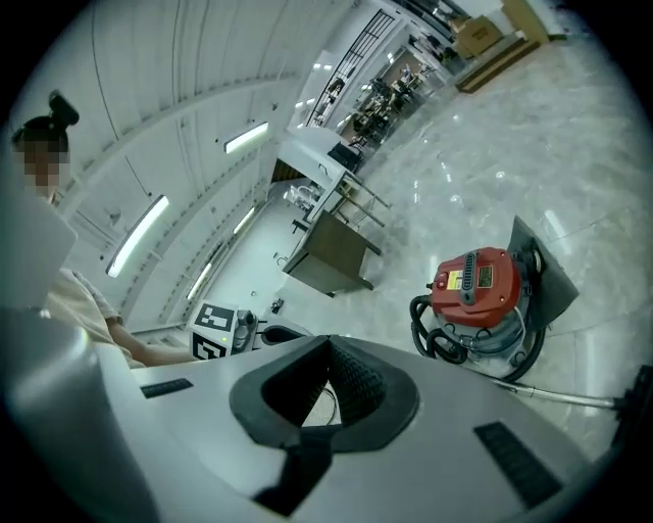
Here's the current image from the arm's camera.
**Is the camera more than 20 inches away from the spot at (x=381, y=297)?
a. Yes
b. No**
a. Yes

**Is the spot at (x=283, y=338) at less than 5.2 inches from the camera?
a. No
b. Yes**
a. No

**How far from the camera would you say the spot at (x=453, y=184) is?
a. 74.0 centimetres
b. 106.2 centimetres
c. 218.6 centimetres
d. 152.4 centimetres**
b. 106.2 centimetres

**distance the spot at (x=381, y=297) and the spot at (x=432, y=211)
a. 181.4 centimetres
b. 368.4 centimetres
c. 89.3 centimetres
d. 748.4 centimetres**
c. 89.3 centimetres

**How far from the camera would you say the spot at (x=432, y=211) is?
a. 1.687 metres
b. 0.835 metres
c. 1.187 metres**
c. 1.187 metres

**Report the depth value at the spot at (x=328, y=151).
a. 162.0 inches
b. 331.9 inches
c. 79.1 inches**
a. 162.0 inches

